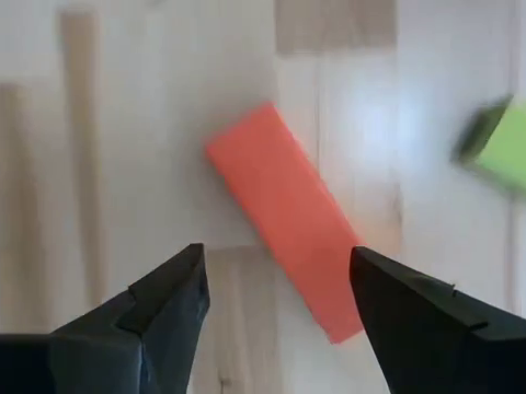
If the long red block located at column 258, row 158 were pushed toward the left edge of the photo, would it get horizontally farther from the green block located at column 523, row 146?
yes
Which direction, left or right, in the camera's frame, would you tell someone to slide the gripper so it sits level with the green block located at column 523, row 146 side to side?
right
